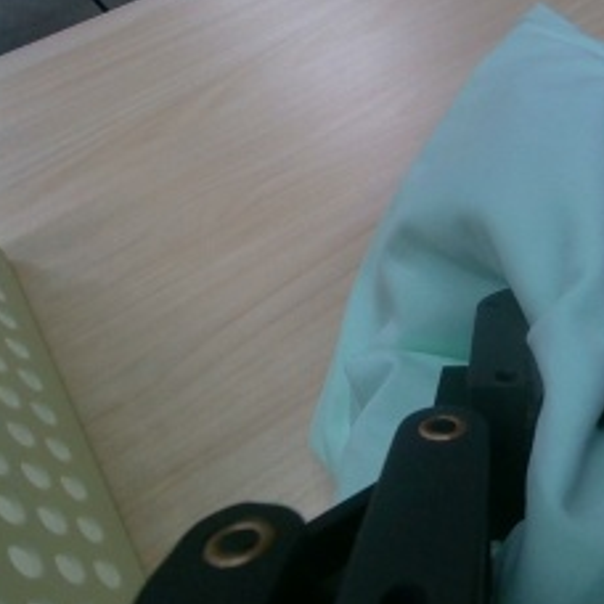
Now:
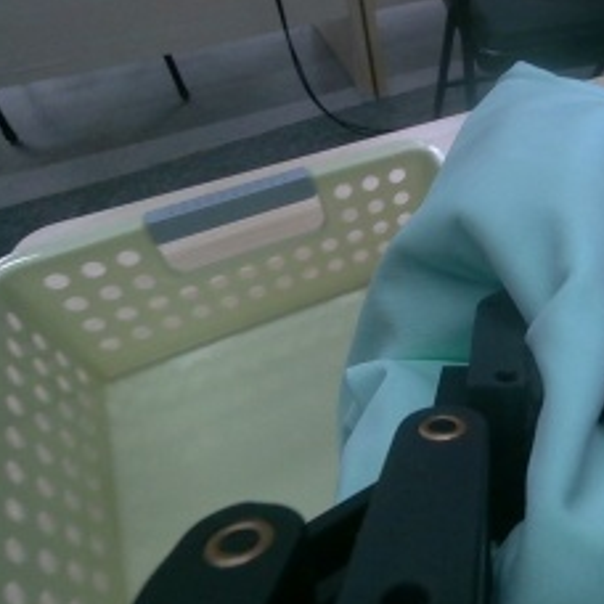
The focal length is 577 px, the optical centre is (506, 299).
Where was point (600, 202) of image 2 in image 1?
moved
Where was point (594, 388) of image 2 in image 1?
moved
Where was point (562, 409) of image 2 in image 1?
moved
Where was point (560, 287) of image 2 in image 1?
moved
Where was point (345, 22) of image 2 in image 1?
out of view
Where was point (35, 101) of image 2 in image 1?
out of view
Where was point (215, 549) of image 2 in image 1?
on the gripper
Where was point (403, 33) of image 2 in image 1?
out of view
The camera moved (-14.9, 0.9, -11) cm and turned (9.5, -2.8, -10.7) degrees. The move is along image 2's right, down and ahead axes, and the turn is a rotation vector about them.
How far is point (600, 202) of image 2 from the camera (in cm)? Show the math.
Same point in image 1: it moved, so can't triangulate
Estimated depth ≈ 10.0 cm
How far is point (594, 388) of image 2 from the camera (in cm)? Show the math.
Same point in image 1: it moved, so can't triangulate
Estimated depth ≈ 8.1 cm
